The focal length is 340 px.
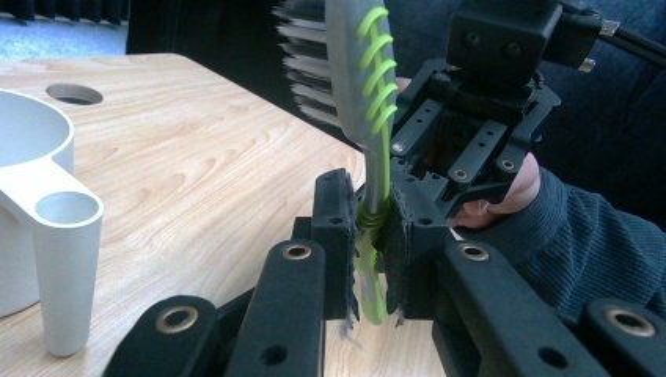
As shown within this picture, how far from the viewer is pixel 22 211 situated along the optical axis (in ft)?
0.402

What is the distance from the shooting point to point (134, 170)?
30.8 centimetres

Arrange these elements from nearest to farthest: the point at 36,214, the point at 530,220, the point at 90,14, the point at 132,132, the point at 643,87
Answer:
the point at 36,214, the point at 530,220, the point at 132,132, the point at 643,87, the point at 90,14

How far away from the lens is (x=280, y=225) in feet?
1.071

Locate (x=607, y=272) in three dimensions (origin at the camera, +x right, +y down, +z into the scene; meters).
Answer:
(0.207, 0.063, 0.256)

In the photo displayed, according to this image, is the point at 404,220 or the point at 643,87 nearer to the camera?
the point at 404,220

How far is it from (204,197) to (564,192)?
0.982 ft

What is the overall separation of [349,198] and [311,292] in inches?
1.54

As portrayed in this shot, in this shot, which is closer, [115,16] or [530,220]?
[530,220]

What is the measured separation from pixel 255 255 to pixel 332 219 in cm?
21.6

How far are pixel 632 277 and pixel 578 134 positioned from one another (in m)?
0.841

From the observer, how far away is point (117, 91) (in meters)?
0.408

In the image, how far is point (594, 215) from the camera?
0.840 ft

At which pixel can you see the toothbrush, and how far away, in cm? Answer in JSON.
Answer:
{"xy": [369, 95], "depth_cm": 7.2}

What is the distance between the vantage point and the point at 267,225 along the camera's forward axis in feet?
1.049

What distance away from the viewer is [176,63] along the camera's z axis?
1.812ft

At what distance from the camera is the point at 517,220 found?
24.0 cm

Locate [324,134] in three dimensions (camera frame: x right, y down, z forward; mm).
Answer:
(-14, -88, 553)
